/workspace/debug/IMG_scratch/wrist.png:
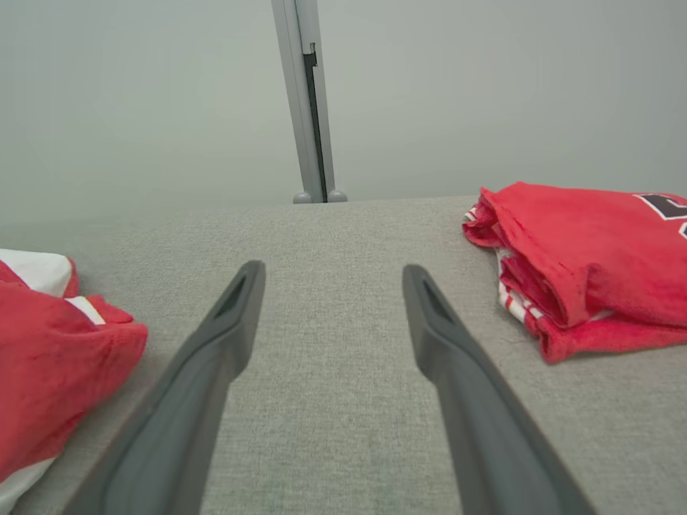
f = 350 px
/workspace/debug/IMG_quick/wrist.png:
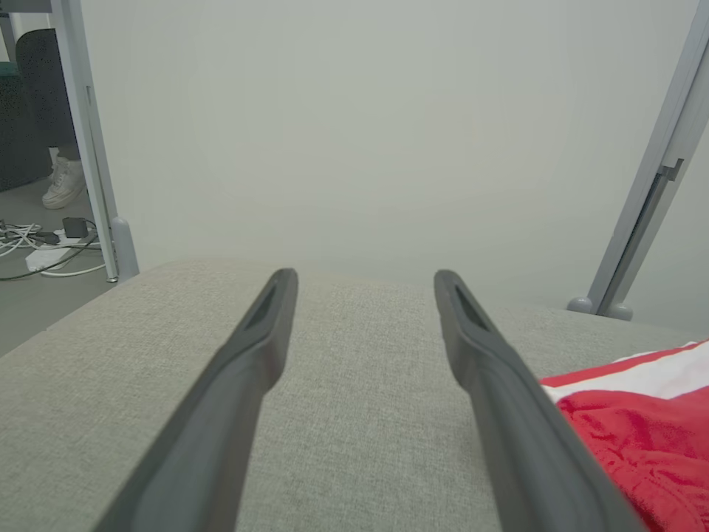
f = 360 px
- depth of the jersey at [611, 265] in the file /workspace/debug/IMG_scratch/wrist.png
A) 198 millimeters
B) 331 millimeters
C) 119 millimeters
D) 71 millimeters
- A
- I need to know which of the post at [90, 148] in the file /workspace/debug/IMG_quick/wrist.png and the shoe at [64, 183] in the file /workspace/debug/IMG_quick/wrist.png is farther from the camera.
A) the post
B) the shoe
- B
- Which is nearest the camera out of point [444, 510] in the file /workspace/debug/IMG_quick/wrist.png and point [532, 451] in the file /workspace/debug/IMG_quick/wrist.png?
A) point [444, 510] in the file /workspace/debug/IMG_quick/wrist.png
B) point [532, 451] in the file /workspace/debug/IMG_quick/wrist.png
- B
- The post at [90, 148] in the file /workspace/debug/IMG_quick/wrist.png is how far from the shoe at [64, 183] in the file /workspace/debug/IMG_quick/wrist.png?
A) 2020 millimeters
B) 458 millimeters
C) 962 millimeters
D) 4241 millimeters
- C
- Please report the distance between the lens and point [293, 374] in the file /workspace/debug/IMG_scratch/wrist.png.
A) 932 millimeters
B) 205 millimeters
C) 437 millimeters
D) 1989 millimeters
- B
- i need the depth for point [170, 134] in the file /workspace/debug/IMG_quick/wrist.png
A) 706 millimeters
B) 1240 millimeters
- A
